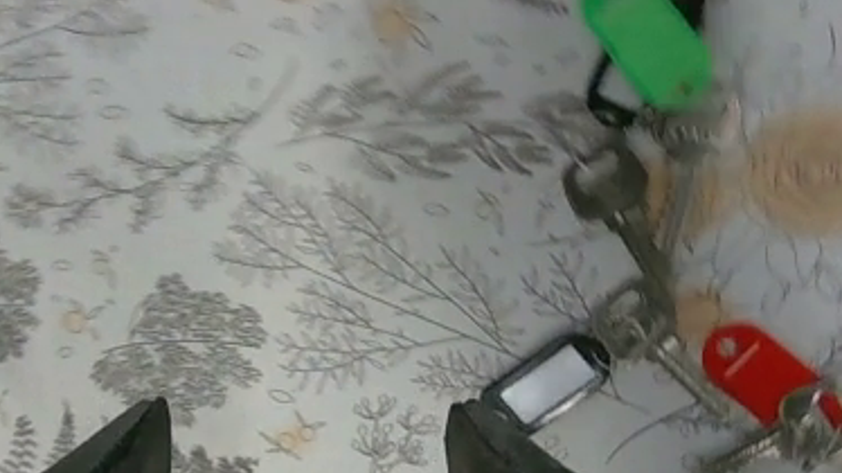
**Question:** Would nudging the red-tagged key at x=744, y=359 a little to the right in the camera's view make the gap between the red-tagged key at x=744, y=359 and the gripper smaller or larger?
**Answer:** larger

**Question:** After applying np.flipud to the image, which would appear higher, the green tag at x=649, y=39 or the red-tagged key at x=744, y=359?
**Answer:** the red-tagged key

